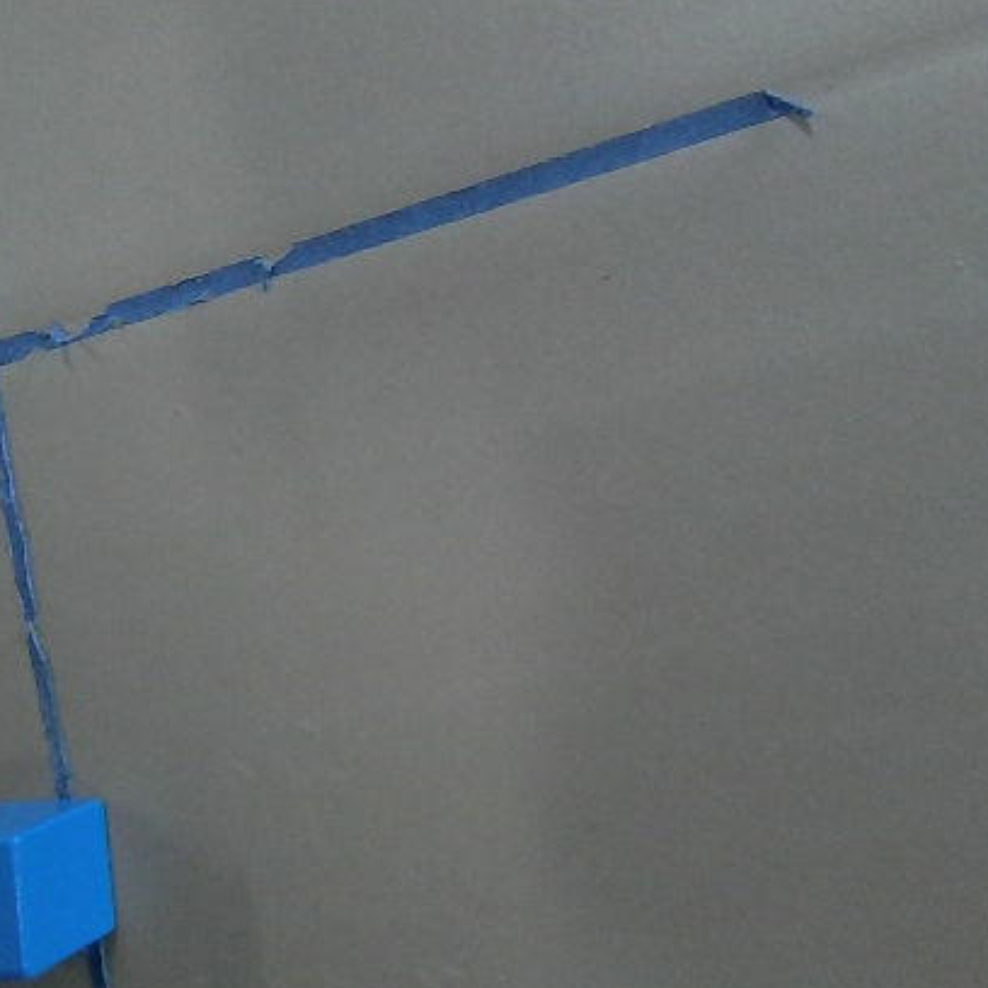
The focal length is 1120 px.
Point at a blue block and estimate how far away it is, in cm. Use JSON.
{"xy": [8, 880], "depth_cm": 37.7}
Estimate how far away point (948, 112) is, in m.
0.335
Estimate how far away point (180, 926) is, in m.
0.415
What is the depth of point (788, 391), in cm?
35.0
